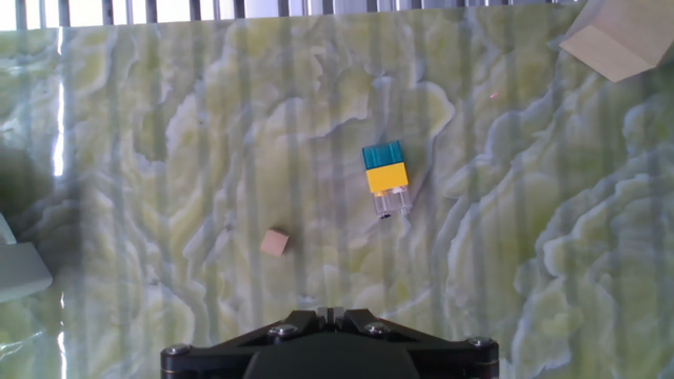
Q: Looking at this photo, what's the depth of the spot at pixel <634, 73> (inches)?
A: 15.4 inches
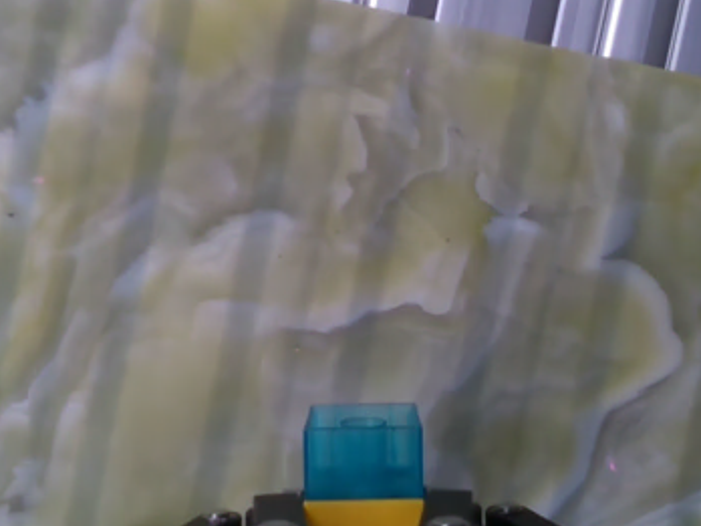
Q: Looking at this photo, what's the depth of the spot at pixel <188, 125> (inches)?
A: 12.0 inches
